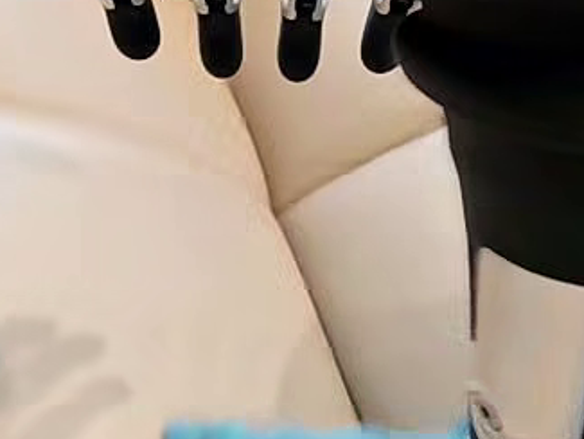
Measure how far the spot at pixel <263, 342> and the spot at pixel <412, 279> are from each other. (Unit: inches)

The distance is about 4.4 in.

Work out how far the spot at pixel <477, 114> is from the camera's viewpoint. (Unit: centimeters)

It's about 5.4 cm away.

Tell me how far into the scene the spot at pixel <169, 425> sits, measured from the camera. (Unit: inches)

Approximately 9.1 in.

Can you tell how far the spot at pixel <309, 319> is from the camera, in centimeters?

Estimated at 40.1 cm.

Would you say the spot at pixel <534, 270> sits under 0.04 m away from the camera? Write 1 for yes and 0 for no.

0

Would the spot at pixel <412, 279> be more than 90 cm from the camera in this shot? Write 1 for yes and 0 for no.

0

